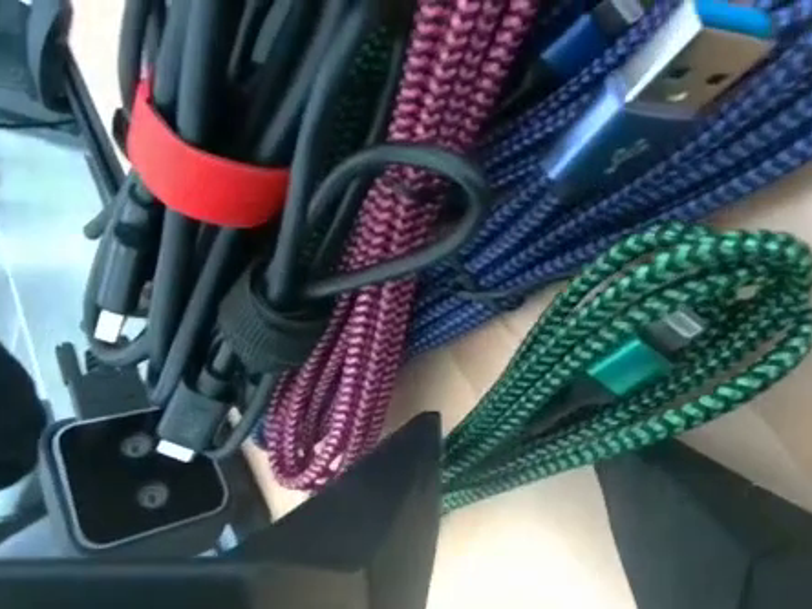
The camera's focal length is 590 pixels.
After turning the image a quarter turn counterclockwise, would the red strap at (196, 167) sit above or below the metal USB plug at (699, 57)?
Below
Say someone nudges the metal USB plug at (699, 57) straight away from the middle of the picture. Would it slide right or left?
Right
